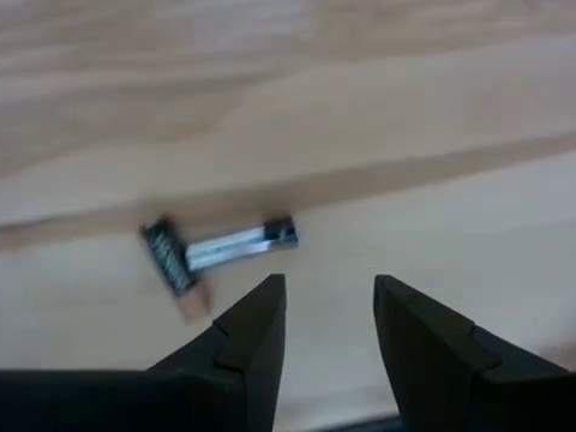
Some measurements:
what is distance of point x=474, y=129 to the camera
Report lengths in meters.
0.174 meters
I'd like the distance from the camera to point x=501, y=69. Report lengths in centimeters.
16.7 centimeters
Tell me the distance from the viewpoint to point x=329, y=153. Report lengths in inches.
6.9 inches
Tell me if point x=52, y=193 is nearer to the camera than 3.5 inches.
no
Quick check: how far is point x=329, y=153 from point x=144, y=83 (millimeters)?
84 millimeters
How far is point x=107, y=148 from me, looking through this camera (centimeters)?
17.0 centimeters
